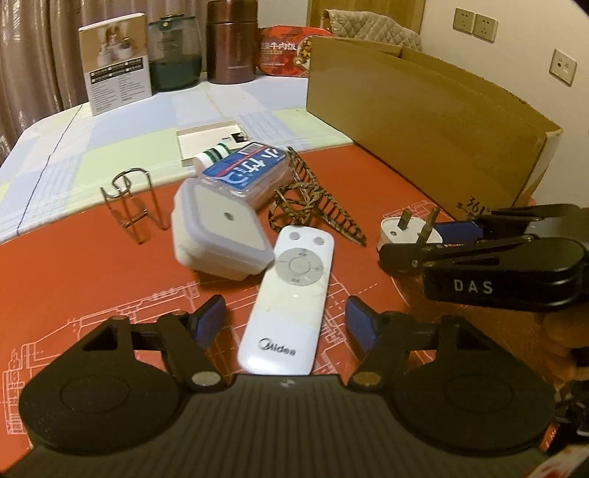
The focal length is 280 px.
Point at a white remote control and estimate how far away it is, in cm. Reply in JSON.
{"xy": [281, 336], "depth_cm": 14.5}
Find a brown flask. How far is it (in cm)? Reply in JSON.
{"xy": [232, 20], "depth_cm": 41.4}
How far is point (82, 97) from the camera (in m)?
0.921
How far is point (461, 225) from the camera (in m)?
0.180
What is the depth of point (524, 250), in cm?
9.2
